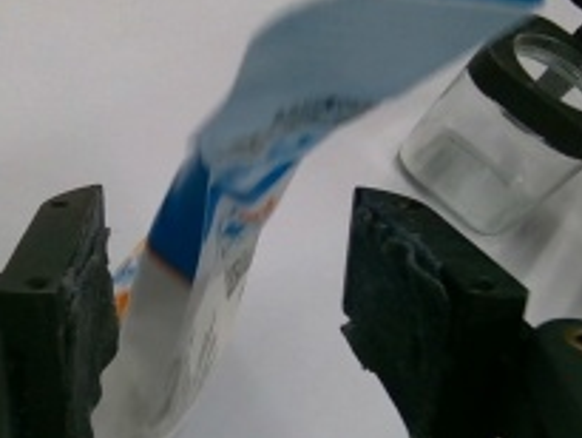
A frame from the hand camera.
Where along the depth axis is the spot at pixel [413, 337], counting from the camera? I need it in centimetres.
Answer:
~9.2 centimetres
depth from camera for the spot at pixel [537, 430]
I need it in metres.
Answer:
~0.076 metres
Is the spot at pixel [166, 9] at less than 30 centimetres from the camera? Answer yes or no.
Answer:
no
